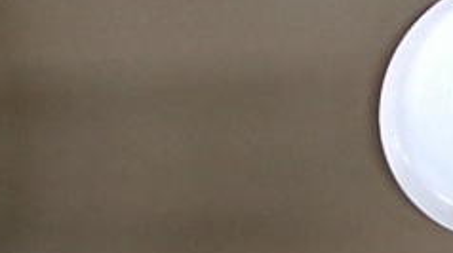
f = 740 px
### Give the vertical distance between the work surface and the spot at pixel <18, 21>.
0.0 centimeters

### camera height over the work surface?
51.6 centimeters

